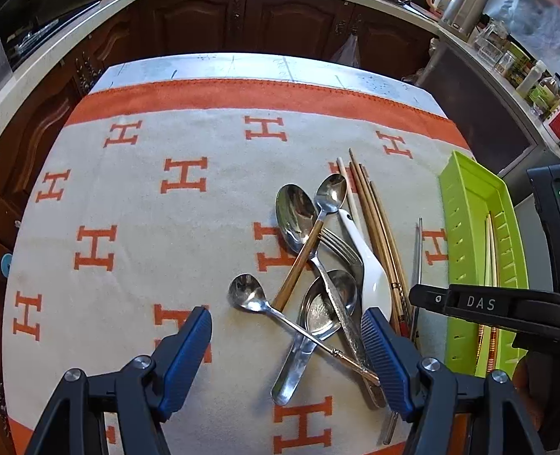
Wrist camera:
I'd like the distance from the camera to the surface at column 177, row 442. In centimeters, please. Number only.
13.1

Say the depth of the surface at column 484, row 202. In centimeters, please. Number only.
30.1

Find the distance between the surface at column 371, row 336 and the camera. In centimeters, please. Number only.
9.8

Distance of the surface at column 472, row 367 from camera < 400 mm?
Yes.

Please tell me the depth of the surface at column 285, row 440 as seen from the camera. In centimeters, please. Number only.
14.5

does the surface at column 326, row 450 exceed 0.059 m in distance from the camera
Yes.

